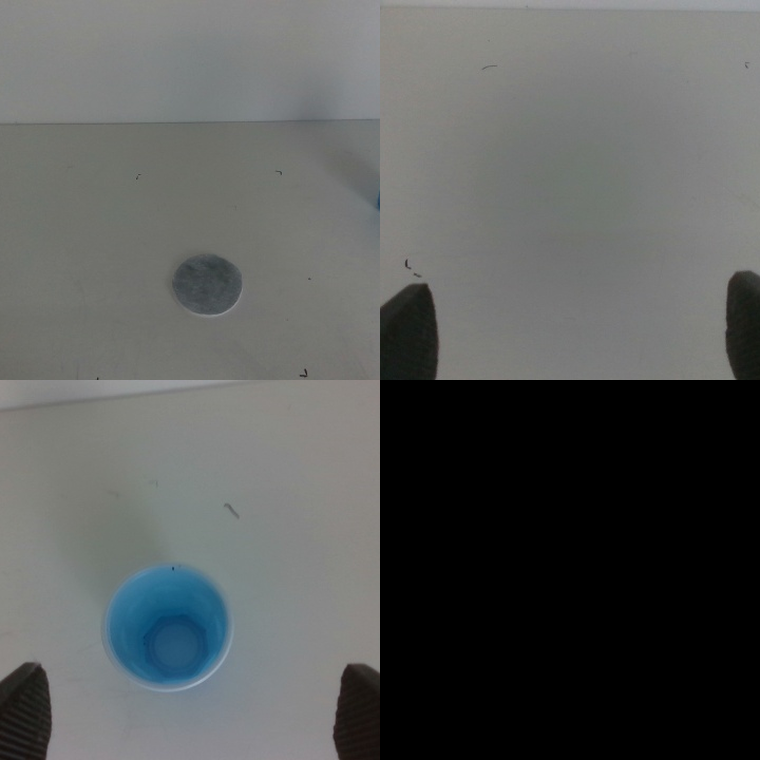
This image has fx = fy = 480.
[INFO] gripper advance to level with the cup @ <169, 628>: 199 mm
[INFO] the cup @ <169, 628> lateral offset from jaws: 7 mm to the left
